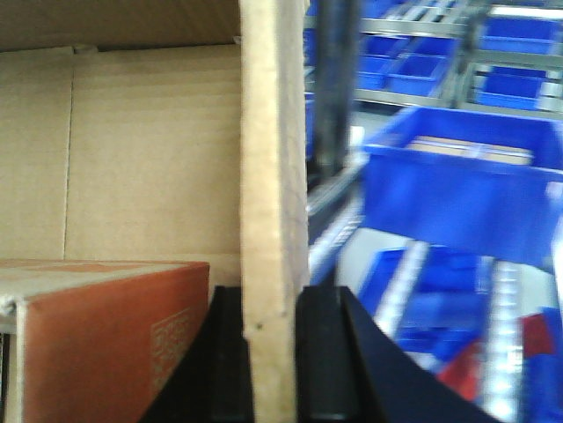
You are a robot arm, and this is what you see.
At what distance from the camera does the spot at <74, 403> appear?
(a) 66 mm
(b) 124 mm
b
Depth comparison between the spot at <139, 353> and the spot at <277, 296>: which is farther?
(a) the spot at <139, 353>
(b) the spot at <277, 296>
a
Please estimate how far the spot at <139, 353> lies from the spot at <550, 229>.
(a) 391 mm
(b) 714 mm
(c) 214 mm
b
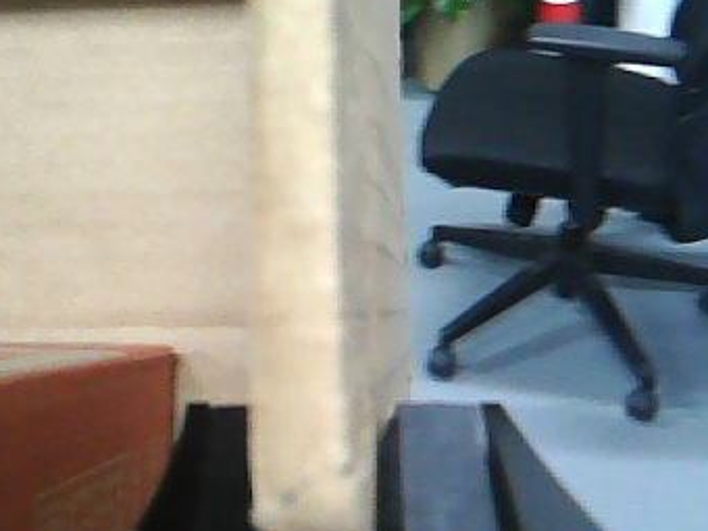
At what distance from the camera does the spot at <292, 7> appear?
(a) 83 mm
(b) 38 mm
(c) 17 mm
a
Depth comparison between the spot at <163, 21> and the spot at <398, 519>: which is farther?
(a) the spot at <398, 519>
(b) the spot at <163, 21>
b
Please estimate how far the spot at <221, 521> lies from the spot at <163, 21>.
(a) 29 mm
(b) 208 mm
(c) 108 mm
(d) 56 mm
b
